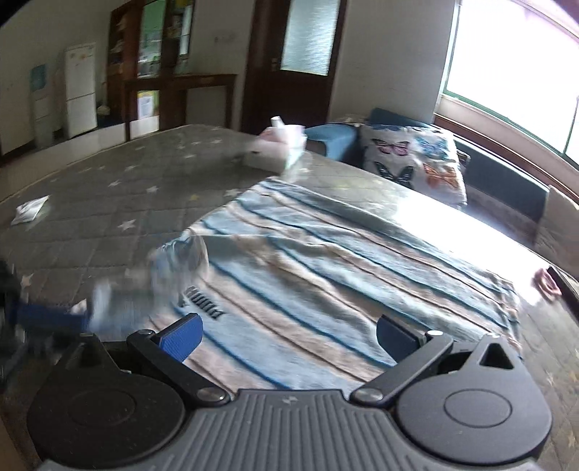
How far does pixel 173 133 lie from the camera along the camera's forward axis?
62.9 cm

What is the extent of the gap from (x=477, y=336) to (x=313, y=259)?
0.202 meters

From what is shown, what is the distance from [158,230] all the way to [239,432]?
300mm

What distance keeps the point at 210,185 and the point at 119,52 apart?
14.819 feet

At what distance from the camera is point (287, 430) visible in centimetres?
4.5

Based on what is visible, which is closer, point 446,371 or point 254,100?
point 446,371

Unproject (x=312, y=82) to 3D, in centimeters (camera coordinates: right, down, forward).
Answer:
(18.5, -142.0, 193.5)

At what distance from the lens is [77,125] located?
2634mm

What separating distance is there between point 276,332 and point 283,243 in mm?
116

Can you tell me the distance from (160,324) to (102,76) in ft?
15.928

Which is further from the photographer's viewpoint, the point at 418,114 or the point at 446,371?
the point at 418,114

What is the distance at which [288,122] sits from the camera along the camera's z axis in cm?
219.6

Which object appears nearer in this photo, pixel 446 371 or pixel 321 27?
pixel 446 371

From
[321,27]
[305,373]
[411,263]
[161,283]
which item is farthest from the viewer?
[321,27]

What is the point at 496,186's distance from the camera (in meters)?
1.330

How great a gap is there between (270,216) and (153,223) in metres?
0.152

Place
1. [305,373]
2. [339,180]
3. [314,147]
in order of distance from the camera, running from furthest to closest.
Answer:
[314,147], [339,180], [305,373]

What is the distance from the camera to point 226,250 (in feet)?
0.901

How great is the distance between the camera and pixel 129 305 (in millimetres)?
207

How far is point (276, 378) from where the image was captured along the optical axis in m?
0.178

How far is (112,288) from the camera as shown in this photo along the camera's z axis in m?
0.215

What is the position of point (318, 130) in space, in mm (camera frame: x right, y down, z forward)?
(149, -639, 1319)

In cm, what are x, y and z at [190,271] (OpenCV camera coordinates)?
(-9.7, 1.9, 25.0)
